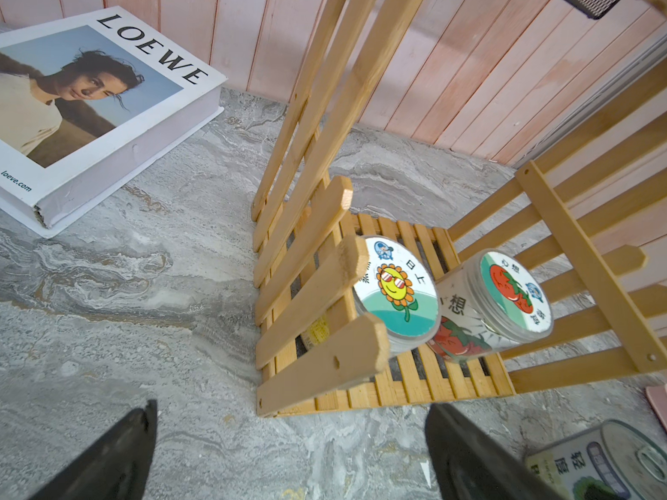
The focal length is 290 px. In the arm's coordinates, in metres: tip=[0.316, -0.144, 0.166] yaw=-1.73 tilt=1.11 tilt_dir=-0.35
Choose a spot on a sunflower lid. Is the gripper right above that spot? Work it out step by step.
Sunflower lid: at (396, 287)
Spot straight below the gripper: (220, 443)
Gap right in the picture ≈ 0.098 m
Gap up in the picture ≈ 0.085 m
Picture right, in the arm's axes = (cos(yaw), sin(yaw)) = (cos(-1.73), sin(-1.73)) = (-0.159, -0.987)
Picture up, in the arm's axes = (-sin(yaw), cos(yaw)) = (0.987, -0.159)
Move = gap right × picture right + gap up × picture up = 0.098 × (-0.159, -0.987) + 0.085 × (0.987, -0.159) = (0.068, -0.110) m
New position = tip + move = (0.316, -0.144) + (0.068, -0.110) = (0.384, -0.254) m
Distance to move = √(0.068² + (-0.110)²) = 0.129 m
Lined up (within 0.02 m)? 0.129 ≥ 0.02, so no
